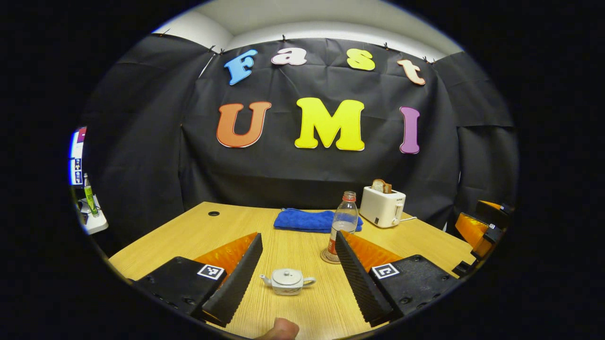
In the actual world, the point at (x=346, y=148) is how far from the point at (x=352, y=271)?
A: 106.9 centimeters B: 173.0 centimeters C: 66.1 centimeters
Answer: C: 66.1 centimeters
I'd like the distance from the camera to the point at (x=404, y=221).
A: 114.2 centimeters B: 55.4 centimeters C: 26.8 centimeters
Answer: B: 55.4 centimeters
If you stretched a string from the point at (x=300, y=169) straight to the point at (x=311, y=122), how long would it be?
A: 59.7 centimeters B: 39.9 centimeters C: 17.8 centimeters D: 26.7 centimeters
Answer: D: 26.7 centimeters
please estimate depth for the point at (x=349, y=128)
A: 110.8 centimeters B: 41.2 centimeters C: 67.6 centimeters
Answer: C: 67.6 centimeters
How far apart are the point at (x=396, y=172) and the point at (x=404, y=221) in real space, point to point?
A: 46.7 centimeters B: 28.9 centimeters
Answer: B: 28.9 centimeters
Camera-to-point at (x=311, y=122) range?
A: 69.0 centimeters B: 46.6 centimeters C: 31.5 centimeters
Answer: A: 69.0 centimeters
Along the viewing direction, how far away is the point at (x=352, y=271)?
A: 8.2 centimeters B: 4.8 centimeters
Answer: A: 8.2 centimeters
